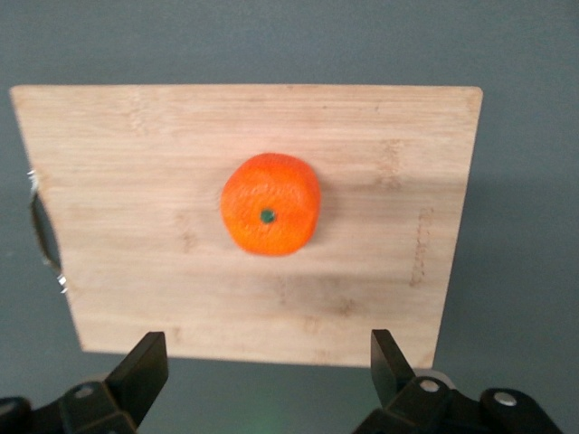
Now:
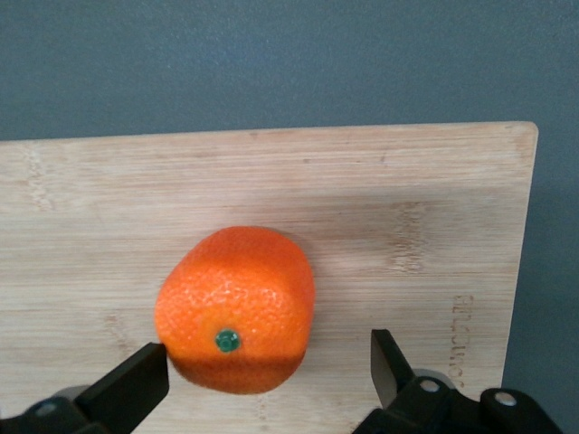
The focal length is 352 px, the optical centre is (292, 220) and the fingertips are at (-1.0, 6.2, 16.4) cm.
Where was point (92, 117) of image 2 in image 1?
[174, 70]
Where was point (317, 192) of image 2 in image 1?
[331, 129]
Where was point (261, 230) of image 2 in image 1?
[291, 154]
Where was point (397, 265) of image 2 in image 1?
[382, 184]
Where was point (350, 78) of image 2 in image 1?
[358, 50]
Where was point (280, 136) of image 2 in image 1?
[308, 89]
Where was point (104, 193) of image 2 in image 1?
[183, 124]
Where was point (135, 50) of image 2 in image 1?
[208, 22]
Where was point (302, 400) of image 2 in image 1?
[311, 281]
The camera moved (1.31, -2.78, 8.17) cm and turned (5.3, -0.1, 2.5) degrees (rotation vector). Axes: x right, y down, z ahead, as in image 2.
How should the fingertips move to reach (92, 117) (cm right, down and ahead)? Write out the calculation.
In image 1: (174, 70)
Lens distortion: small
With the camera's turn undone = (174, 70) rotated by (-5.3, 0.1, -2.5) degrees = (173, 112)
Parallax in x = 173 - 92 = 81 px
Pixels from centre = 173 - 292 = -119 px
Depth = (focal length * move right - pixels from centre * move ahead) / parallax = (352 * 1.31 - (-119) * 8.17) / 81 = (461.12 - (-972.23)) / 81 = 1433.35 / 81 = 17.7 cm
Right of the camera = (x - centre x) * depth / focal length = (92 - 292) * 17.7 / 352 = -10.1 cm
Down from the camera = (y - centre y) * depth / focal length = (117 - 220) * 17.7 / 352 = -5.2 cm
From the fingertips = (right, down, depth) - fingertips = (-10.1, -5.2, 17.7) - (-1.0, 6.2, 16.4) = (-9.1, -11.4, 1.3) cm
Between the fingers? no
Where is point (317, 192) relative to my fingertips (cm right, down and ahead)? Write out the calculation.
In image 1: (331, 129)
Lens distortion: small
With the camera's turn undone = (331, 129) rotated by (-5.3, 0.1, -2.5) degrees = (328, 161)
Parallax in y = 161 - 192 = -31 px
Pixels from centre = 161 - 220 = -59 px
Depth = (focal length * move down - pixels from centre * move ahead) / parallax = (352 * (-2.78) - (-59) * 8.17) / (-31) = (-978.56 - (-482.03)) / (-31) = -496.53 / (-31) = 16.0 cm
Right of the camera = (x - centre x) * depth / focal length = (317 - 292) * 16.0 / 352 = 1.1 cm
Down from the camera = (y - centre y) * depth / focal length = (192 - 220) * 16.0 / 352 = -1.3 cm
From the fingertips = (right, down, depth) - fingertips = (1.1, -1.3, 16.0) - (-1.0, 6.2, 16.4) = (2.1, -7.5, -0.4) cm
Between the fingers? no
